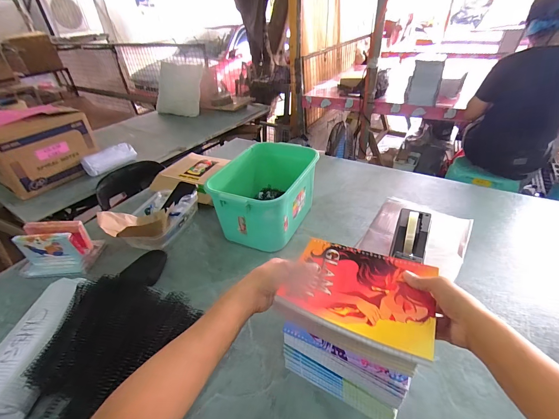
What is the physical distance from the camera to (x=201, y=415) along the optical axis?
1.586ft

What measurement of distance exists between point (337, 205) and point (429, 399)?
0.60 meters

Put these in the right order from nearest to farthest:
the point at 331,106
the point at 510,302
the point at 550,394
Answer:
the point at 550,394 → the point at 510,302 → the point at 331,106

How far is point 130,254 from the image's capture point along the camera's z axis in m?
0.88

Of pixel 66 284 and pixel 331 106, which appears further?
pixel 331 106

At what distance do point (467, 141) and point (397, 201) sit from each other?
99.1 centimetres

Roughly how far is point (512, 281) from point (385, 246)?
288 millimetres

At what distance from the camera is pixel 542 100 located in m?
1.28

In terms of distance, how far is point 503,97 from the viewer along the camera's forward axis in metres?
1.37

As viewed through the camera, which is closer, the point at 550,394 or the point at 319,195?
the point at 550,394

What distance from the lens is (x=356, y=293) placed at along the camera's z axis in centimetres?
38.6

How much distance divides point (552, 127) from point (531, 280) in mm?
1108

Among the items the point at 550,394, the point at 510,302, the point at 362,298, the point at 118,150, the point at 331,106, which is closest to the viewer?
the point at 550,394

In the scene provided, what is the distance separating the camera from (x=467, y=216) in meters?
0.87

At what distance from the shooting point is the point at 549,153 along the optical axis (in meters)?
1.35

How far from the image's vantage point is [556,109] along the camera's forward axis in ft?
4.17

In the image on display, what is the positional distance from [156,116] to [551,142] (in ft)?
8.92

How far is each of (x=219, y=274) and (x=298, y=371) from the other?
298 millimetres

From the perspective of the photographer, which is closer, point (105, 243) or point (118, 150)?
point (105, 243)

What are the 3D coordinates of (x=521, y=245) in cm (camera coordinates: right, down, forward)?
(67.0, 9.9, 76.4)

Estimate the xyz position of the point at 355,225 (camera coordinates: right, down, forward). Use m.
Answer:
(0.240, 0.049, 0.870)

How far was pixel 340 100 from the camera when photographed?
7.112ft

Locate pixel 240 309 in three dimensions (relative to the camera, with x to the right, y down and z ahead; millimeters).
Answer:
(-50, 128, 353)
